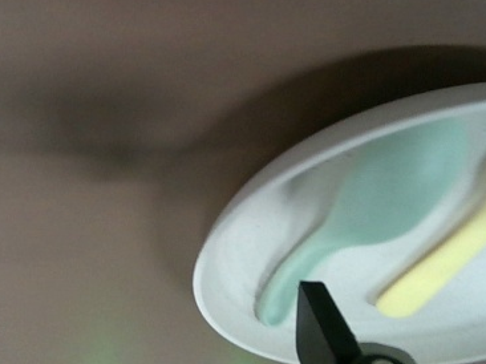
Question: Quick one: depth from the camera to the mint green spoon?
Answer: About 17.9 cm.

